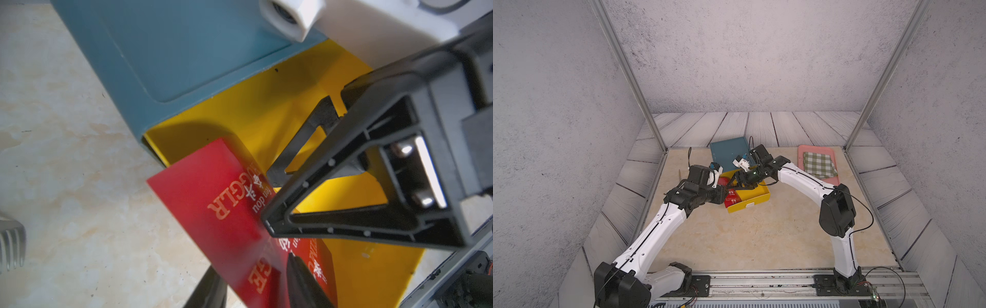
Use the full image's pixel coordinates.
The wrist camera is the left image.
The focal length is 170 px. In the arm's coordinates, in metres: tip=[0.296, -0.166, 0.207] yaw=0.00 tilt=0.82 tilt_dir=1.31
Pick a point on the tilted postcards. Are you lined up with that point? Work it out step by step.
Tilted postcards: at (203, 191)
Where the gripper would land, going straight down: (219, 236)
Error right in the picture ≈ -0.029 m
Error up in the picture ≈ 0.031 m
Picture right, in the arm's axes = (cos(yaw), sin(yaw)) = (cos(0.00), sin(0.00)) = (1.000, 0.000)
Picture up, in the arm's axes = (-sin(yaw), cos(yaw)) = (0.000, 1.000)
Move = error right × picture right + error up × picture up = -0.029 × (1.000, 0.000) + 0.031 × (0.000, 1.000) = (-0.029, 0.031) m
Target = tip + move = (0.296, -0.166) + (-0.029, 0.031) = (0.267, -0.135) m
Length of the move = √((-0.029)² + 0.031²) = 0.042 m
Lined up (within 0.02 m)? 0.042 ≥ 0.02, so no
